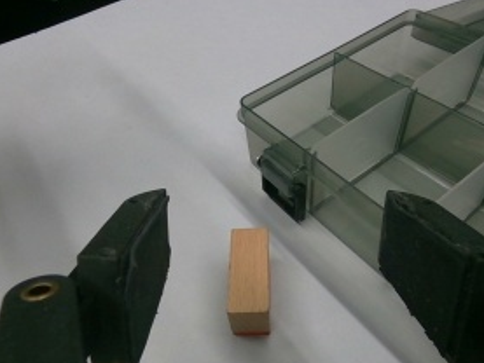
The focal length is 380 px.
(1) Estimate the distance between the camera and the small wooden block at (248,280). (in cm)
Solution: Estimated at 13.8 centimeters.
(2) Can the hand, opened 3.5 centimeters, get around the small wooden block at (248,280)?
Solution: Yes.
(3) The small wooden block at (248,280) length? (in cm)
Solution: I'd say 4.1 centimeters.
